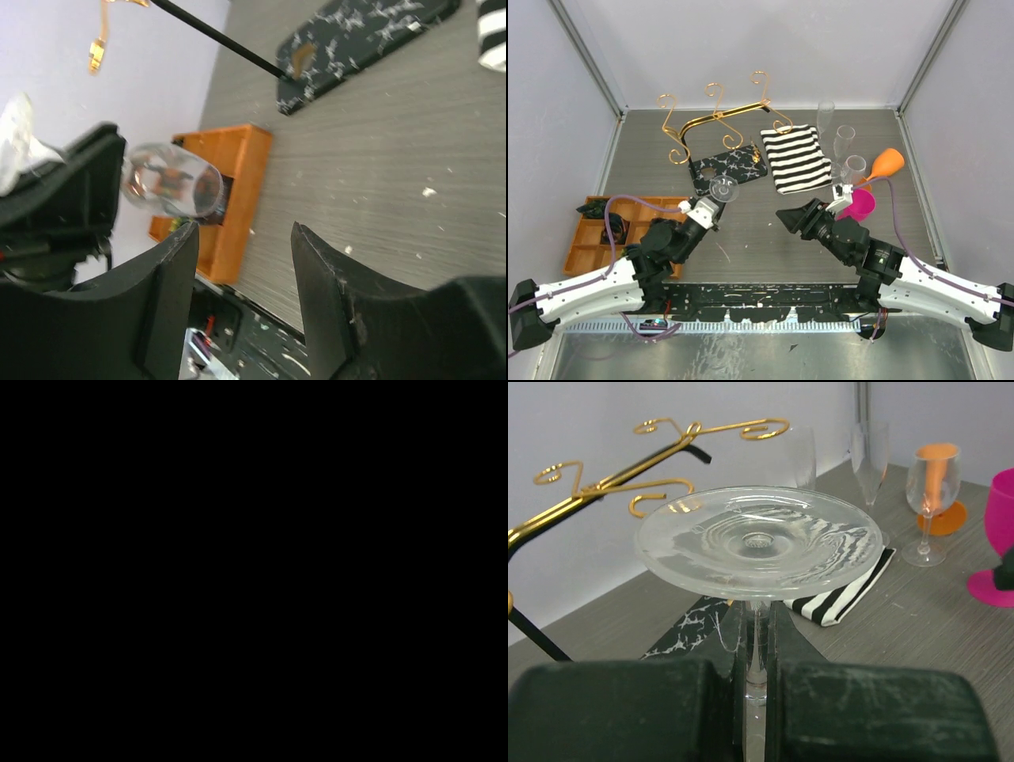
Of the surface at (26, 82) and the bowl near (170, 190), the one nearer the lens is the bowl near (170, 190).
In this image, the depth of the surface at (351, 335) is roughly 6.5 centimeters.
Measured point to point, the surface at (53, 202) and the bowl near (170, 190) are 10.1 centimeters apart.
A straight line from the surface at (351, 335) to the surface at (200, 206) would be 27.3 centimeters long.
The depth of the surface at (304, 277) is 11.7 centimeters.
